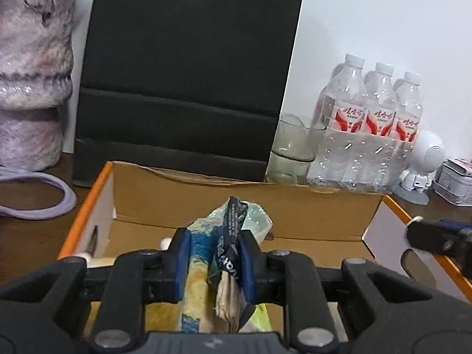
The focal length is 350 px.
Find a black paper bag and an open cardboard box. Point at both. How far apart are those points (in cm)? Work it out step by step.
Black paper bag: at (189, 58), depth ~ 40.0 cm
Open cardboard box: at (338, 216), depth ~ 38.8 cm
Offset in the image plane ~ 25.7 cm
Depth offset = 40.0 - 38.8 = 1.2 cm
Distance = sqrt(offset in the image plane**2 + depth offset**2) = sqrt(25.7**2 + 1.2**2) = 25.7 cm
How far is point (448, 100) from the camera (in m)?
0.58
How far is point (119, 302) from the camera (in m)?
0.07
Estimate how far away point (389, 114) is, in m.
0.52
